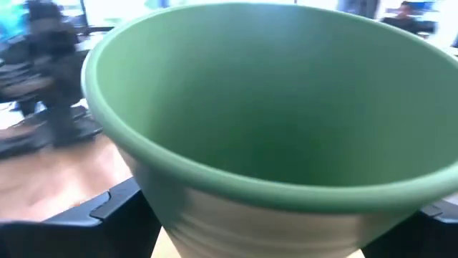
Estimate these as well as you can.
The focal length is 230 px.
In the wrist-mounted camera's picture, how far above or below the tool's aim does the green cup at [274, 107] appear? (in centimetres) Up 2.7 centimeters
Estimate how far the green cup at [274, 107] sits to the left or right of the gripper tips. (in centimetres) Right 0.9 centimeters
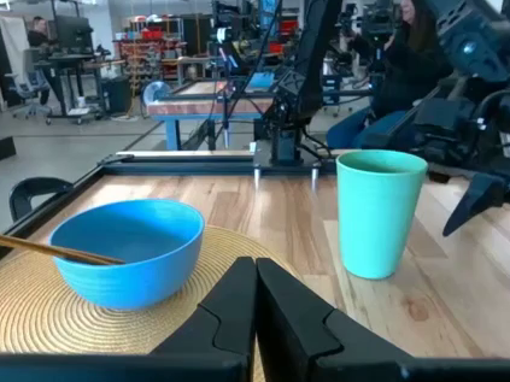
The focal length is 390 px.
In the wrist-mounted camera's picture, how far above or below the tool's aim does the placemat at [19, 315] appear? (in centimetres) Down 17.7 centimeters
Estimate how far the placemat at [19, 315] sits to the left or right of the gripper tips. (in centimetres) Left 21.8 centimeters
